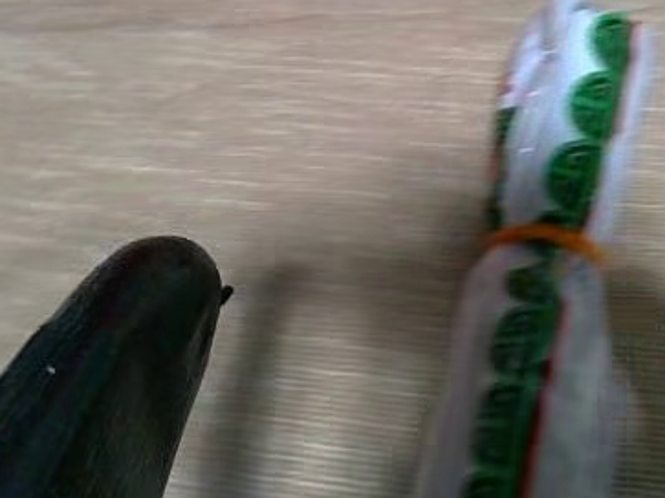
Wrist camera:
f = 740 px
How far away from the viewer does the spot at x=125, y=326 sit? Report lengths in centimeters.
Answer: 7.6 cm
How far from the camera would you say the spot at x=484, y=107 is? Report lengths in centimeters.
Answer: 18.2 cm
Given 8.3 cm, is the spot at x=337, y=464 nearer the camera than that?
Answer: no
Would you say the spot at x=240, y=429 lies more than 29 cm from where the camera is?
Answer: no
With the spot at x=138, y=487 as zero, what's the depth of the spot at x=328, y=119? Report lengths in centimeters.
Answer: 11.0 cm
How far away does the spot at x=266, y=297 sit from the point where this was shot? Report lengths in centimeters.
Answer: 15.7 cm
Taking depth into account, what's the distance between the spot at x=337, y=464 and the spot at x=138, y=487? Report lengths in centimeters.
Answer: 6.0 cm
